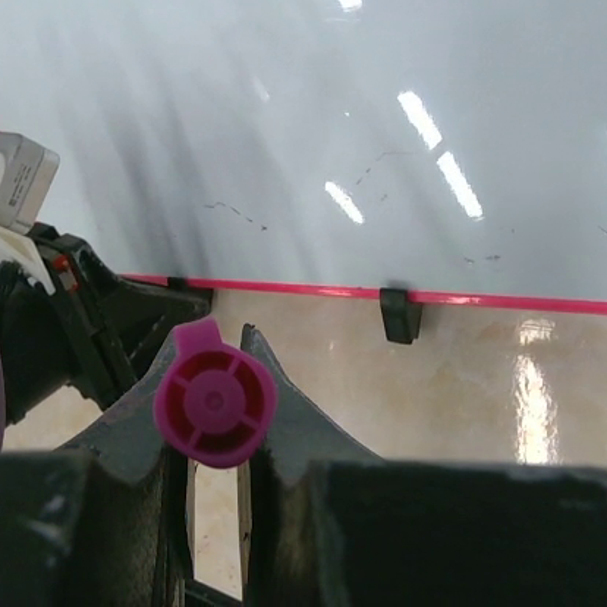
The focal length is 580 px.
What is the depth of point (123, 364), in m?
0.318
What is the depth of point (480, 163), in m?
0.234
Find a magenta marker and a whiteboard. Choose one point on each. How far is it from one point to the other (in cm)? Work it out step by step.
Magenta marker: at (216, 395), depth ~ 7.5 cm
Whiteboard: at (428, 100), depth ~ 23.3 cm
Gap in the image plane ~ 11.6 cm
Depth gap = 23.3 - 7.5 = 15.8 cm
Total distance = sqrt(gap in the image plane**2 + depth gap**2) = sqrt(11.6**2 + 15.8**2) = 19.6 cm
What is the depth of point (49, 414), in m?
0.504
